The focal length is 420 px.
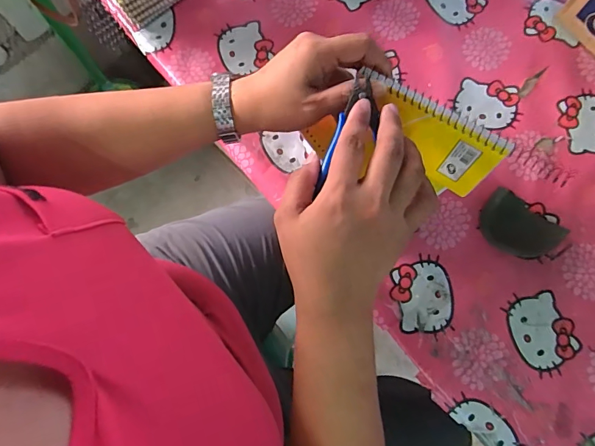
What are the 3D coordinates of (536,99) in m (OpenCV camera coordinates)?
(0.313, -0.162, 0.545)

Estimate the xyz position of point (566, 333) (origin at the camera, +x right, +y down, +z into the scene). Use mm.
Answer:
(306, 126, 475)

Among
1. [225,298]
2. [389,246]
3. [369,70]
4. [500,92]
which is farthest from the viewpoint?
[500,92]

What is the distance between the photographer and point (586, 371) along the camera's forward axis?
46.5 centimetres

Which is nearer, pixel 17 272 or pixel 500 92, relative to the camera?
pixel 17 272

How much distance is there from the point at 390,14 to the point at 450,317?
0.42m

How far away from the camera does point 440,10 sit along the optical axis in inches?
23.04

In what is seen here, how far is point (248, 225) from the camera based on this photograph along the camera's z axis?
54.1 cm

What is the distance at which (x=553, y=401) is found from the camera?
453 millimetres

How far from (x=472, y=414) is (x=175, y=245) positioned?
0.39m

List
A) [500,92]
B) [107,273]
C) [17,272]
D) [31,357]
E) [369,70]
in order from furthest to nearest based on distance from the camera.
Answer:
[500,92], [369,70], [107,273], [17,272], [31,357]

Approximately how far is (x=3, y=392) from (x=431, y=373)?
15.97 inches

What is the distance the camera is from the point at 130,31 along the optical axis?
0.57 metres

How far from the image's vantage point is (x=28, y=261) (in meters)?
0.22

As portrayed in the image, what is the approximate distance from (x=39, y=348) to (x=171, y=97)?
22.2 centimetres

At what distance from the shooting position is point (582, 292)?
487mm

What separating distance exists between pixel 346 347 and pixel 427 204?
116mm

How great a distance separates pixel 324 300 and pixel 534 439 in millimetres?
342

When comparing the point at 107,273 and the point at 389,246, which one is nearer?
the point at 107,273

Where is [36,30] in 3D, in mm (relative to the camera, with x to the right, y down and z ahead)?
(-632, -467, 1007)

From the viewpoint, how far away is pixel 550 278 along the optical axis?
491 mm

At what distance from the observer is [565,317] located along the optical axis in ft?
1.57

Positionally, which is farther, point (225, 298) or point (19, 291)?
point (225, 298)
